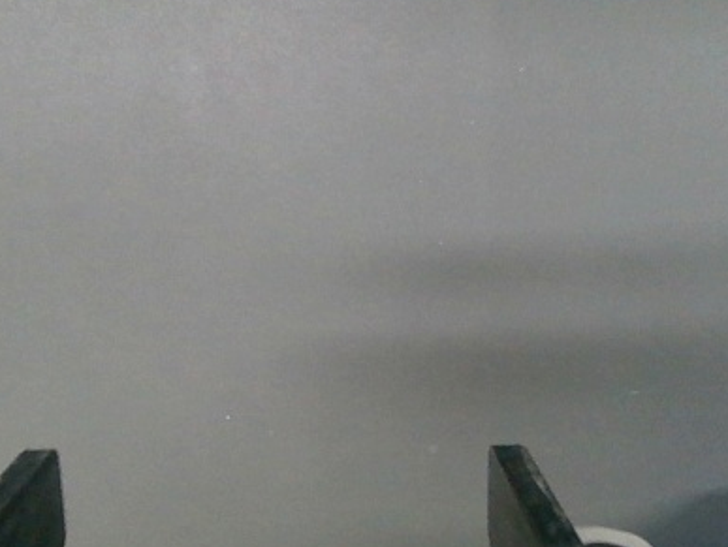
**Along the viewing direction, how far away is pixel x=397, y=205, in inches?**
20.9 inches

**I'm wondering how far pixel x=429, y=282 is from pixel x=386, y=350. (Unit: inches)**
2.4 inches

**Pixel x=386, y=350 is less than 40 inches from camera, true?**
yep

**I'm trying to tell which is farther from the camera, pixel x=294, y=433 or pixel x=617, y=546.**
pixel x=294, y=433

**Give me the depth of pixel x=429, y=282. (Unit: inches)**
21.4 inches

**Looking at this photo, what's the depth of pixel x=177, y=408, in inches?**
22.3 inches

